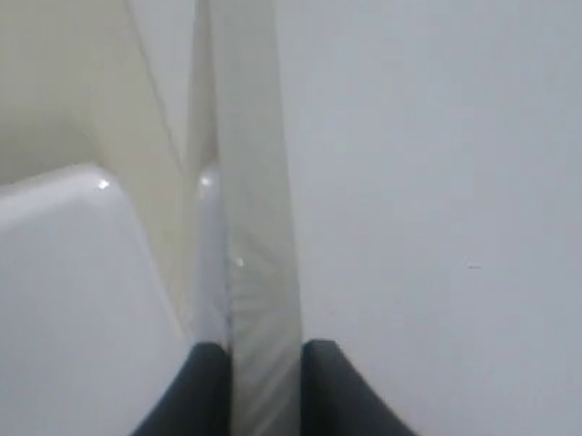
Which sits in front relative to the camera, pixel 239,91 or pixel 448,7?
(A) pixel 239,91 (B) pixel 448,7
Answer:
A
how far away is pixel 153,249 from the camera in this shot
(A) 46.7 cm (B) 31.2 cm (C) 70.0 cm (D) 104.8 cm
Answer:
A
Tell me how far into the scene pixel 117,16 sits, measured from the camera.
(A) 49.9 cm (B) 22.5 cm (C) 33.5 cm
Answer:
A
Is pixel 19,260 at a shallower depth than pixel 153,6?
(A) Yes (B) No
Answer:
A
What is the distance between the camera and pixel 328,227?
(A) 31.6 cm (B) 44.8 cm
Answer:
B
